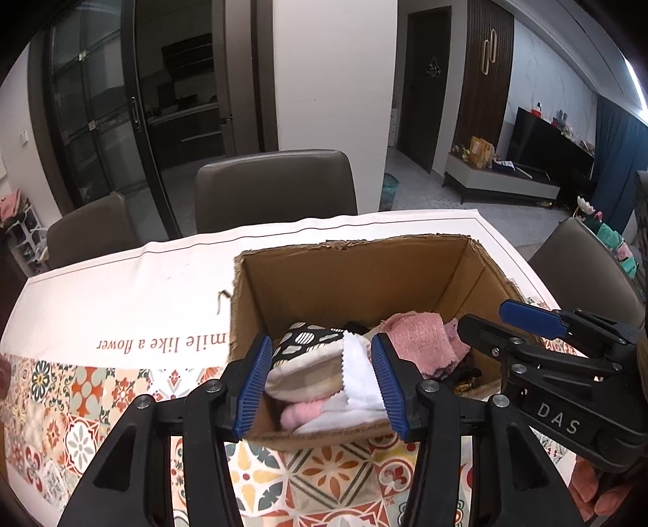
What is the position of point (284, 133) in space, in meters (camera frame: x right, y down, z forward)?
(-0.183, -0.709, 1.088)

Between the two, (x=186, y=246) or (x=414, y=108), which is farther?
(x=414, y=108)

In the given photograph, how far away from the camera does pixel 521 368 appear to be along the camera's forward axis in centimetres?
7.0

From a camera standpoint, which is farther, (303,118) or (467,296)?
(303,118)

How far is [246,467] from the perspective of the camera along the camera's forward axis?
0.201m

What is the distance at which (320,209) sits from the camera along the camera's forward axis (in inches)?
22.21

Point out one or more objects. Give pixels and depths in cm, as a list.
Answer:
- desk (122, 292): 36.8 cm
- white cloth (359, 377): 17.8 cm

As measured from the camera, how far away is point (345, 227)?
1.621 ft

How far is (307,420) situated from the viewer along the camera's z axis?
0.189 metres

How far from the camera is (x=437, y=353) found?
7.81 inches

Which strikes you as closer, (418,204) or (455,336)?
(455,336)

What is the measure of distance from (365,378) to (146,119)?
5.140 ft

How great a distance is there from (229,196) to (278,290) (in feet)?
1.240

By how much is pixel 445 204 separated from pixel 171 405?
8.037 ft

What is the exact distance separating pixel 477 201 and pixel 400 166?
100.8 cm

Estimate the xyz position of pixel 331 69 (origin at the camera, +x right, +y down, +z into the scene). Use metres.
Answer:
(0.046, -0.971, 0.874)

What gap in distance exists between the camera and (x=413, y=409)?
6.9cm

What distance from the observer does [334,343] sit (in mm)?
203
